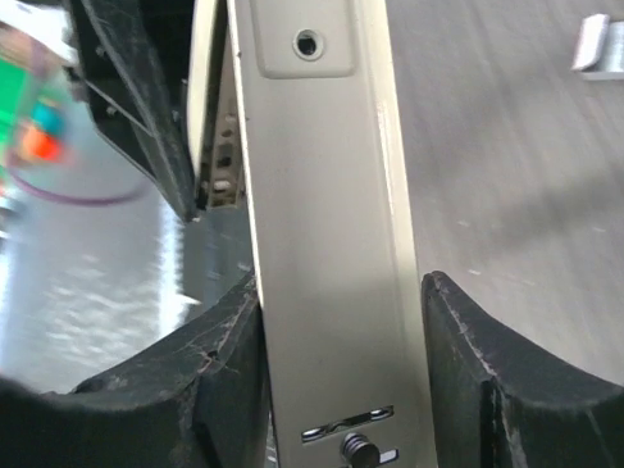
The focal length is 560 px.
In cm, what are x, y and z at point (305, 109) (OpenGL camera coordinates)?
(-0.1, 2.8, -12.3)

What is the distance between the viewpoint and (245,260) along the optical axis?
47.8 cm

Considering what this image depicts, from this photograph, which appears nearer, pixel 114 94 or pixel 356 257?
pixel 356 257

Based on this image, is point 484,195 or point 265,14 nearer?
point 265,14

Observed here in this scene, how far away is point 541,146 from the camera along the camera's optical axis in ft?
1.082

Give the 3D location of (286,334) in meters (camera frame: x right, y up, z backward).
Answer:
(-0.005, -0.021, -0.120)

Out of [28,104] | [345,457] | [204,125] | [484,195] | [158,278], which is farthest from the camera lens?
[28,104]

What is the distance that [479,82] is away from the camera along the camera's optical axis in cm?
37.3

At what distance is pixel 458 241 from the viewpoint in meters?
0.351

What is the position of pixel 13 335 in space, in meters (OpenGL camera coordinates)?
(-0.361, -0.123, -0.710)

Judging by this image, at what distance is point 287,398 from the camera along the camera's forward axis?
119 millimetres

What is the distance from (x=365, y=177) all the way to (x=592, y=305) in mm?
219

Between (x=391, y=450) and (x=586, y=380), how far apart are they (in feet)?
0.201

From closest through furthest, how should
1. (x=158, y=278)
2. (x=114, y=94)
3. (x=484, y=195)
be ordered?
(x=114, y=94) → (x=484, y=195) → (x=158, y=278)

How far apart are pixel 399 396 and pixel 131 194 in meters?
0.553

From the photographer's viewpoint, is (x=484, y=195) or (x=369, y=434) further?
(x=484, y=195)

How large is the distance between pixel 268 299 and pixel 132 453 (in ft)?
0.210

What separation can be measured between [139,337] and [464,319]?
0.485 m

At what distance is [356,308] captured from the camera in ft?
0.404

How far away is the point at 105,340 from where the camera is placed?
0.577m

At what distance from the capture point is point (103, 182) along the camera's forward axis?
68.0 centimetres

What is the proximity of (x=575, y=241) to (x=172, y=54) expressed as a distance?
0.232 meters

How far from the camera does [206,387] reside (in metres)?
0.082
